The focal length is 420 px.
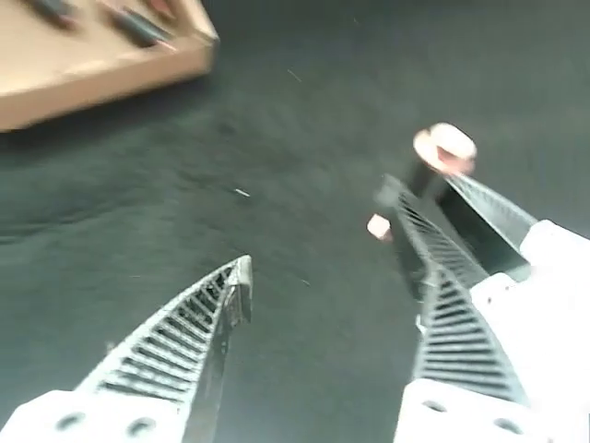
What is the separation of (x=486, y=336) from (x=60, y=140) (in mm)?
289

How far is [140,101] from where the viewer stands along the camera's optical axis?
1.031 ft

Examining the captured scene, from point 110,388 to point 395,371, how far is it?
0.263 metres

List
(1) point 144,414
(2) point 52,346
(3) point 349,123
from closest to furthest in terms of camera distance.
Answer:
(1) point 144,414, (2) point 52,346, (3) point 349,123

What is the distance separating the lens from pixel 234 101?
1.099ft

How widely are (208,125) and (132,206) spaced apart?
85 mm

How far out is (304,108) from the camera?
351mm

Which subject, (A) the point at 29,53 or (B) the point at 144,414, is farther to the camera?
(A) the point at 29,53

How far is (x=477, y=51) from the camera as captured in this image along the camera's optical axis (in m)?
0.431

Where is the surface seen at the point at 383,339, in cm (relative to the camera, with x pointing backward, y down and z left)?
(-31.1, 9.1, -7.3)

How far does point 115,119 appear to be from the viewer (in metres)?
0.305

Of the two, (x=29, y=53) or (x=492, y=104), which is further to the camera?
(x=492, y=104)

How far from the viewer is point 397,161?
0.362m

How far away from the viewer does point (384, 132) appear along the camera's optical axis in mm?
367

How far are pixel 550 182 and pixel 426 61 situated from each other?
6.54 inches

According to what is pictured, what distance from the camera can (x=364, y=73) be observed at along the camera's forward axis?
380 mm

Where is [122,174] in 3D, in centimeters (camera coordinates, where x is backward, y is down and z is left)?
(-29.3, -2.9, 11.4)

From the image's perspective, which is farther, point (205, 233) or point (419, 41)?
point (419, 41)

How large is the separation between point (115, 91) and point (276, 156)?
123 millimetres

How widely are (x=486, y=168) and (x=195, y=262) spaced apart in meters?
0.274

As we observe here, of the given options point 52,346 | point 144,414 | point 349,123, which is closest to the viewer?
point 144,414

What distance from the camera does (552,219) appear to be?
0.390 m

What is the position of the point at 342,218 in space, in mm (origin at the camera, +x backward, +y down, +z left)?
(-331, 2, -45)
